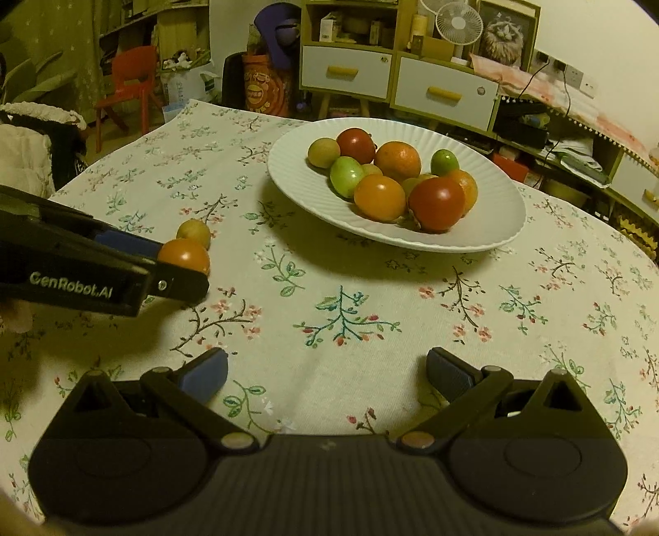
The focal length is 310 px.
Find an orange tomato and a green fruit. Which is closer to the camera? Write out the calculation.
Orange tomato: at (378, 194), depth ≈ 19.2 cm
Green fruit: at (445, 162), depth ≈ 23.5 cm
Compare the depths: 19.2 < 23.5
Closer: orange tomato
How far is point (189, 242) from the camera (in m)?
0.18
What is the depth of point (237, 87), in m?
1.21
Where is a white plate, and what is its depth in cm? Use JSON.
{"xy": [497, 216], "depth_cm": 20.5}
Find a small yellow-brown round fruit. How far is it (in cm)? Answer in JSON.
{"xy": [195, 229], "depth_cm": 19.0}
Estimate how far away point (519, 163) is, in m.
0.93
